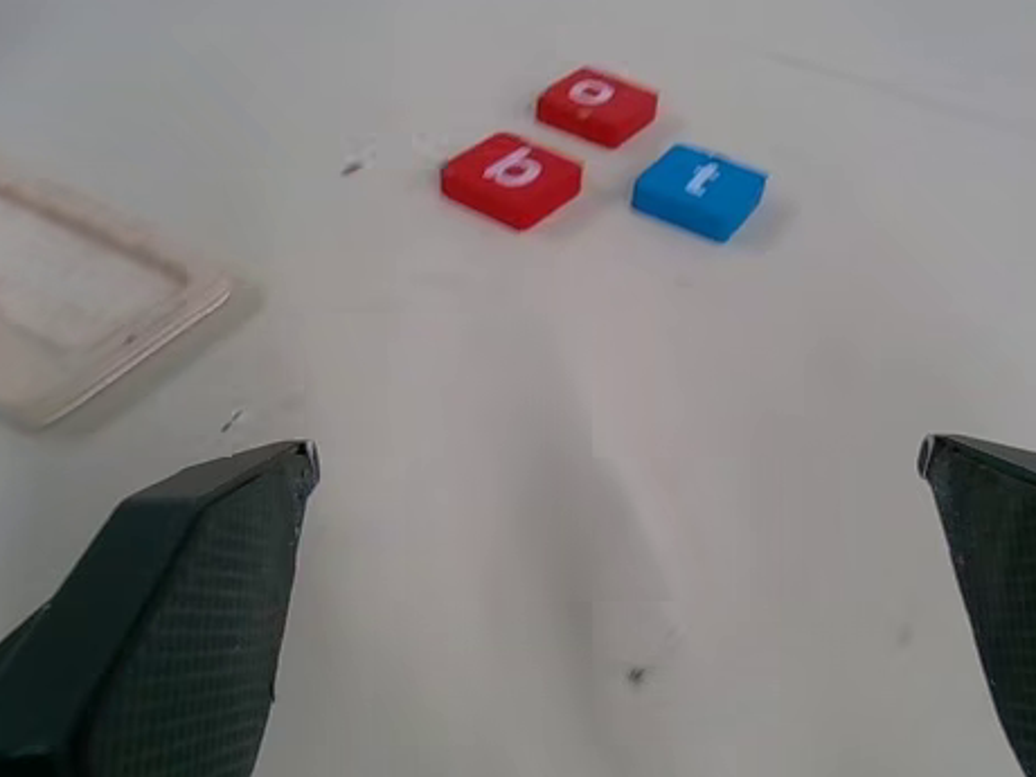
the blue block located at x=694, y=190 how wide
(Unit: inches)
~1.4 in
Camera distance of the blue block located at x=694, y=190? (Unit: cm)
~26.9 cm
